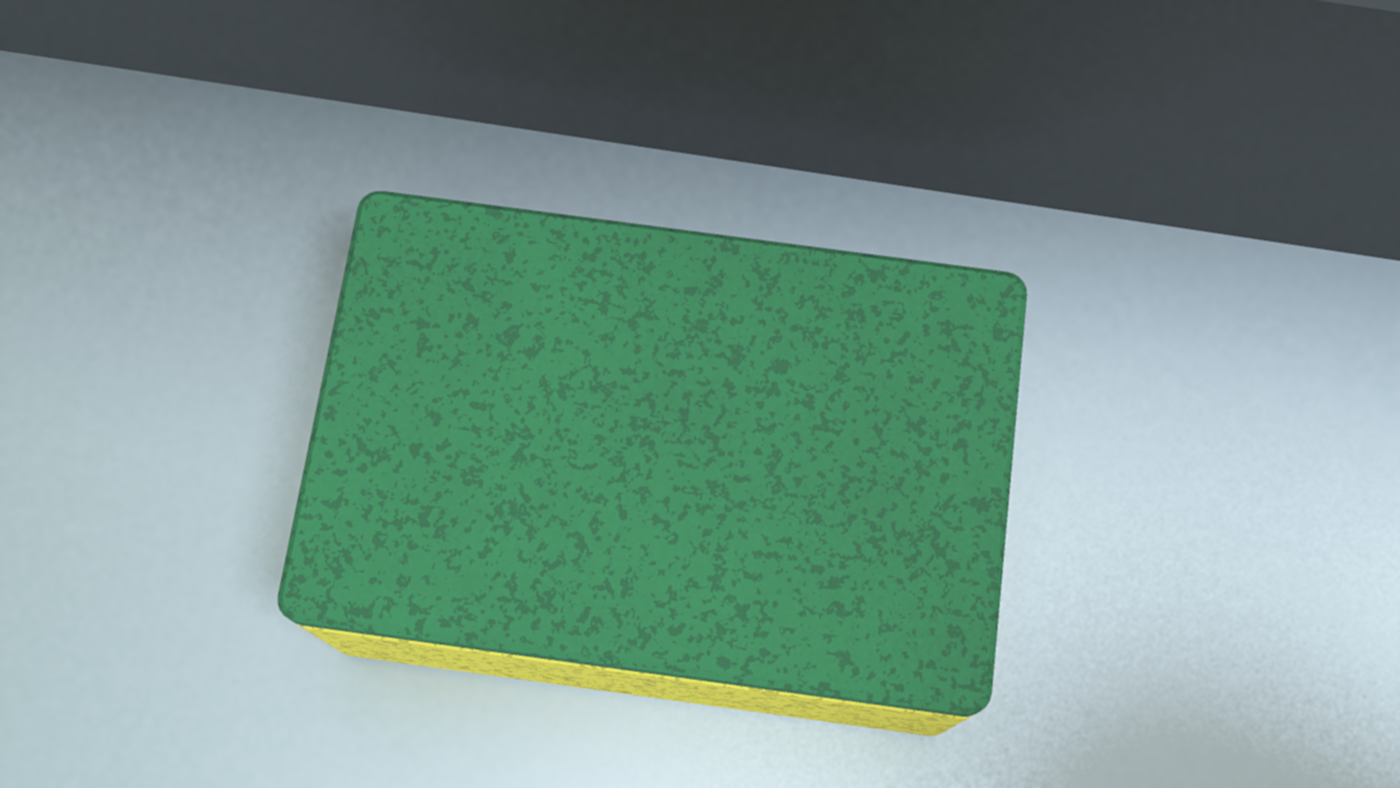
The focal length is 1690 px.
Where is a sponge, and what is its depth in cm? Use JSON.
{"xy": [662, 464], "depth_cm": 22.9}
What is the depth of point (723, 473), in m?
0.229
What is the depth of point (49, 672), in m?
0.260
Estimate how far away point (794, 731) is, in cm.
25.8
